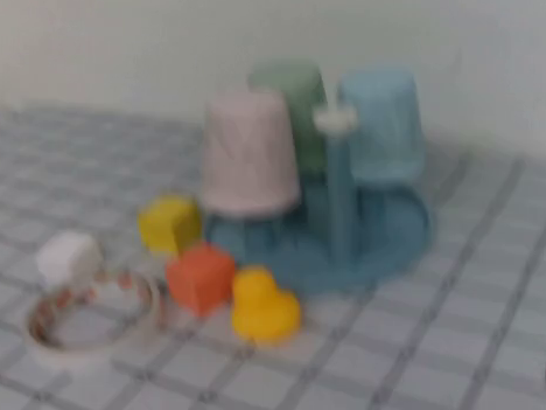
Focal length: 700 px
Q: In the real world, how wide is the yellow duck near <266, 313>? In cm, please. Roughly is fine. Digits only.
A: 4
